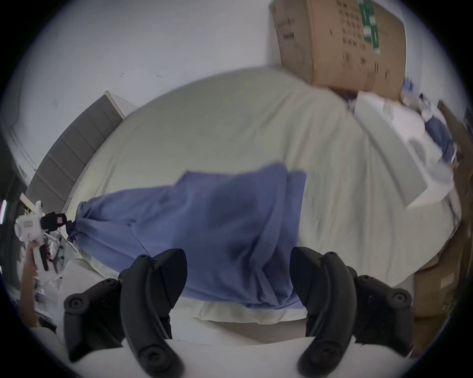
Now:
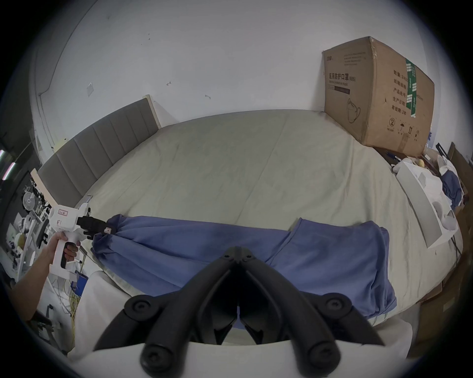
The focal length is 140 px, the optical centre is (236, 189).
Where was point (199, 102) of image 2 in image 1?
[153, 83]
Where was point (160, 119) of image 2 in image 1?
[122, 110]
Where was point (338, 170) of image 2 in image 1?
[260, 113]
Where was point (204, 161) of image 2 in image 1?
[141, 139]
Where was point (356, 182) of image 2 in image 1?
[280, 121]
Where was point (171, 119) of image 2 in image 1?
[132, 106]
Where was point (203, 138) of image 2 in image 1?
[149, 117]
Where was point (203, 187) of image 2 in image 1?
[134, 162]
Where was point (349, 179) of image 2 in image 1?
[272, 119]
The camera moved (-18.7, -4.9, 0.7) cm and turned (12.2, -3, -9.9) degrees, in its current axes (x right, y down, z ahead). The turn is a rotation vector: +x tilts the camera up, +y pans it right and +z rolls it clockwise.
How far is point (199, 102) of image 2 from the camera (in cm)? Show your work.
In image 1: (153, 83)
Lens distortion: too large to triangulate
Estimated depth ≈ 102.2 cm
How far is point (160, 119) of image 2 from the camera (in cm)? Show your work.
In image 1: (122, 110)
Lens distortion: too large to triangulate
Estimated depth ≈ 117.8 cm
